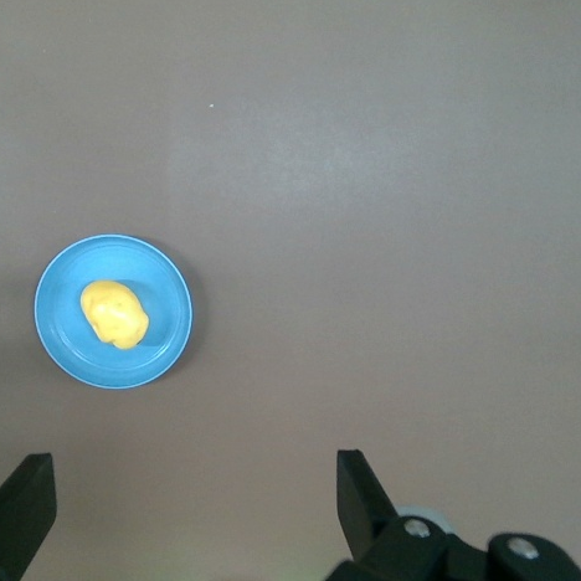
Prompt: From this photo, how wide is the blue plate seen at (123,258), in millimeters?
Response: 198 millimeters

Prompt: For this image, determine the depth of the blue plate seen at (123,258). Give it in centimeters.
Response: 60.8 centimeters

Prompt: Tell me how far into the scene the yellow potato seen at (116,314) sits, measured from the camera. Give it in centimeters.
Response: 57.0 centimeters

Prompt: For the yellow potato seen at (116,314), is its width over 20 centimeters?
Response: no

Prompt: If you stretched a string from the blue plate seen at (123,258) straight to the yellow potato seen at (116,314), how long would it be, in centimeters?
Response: 7.8 centimeters

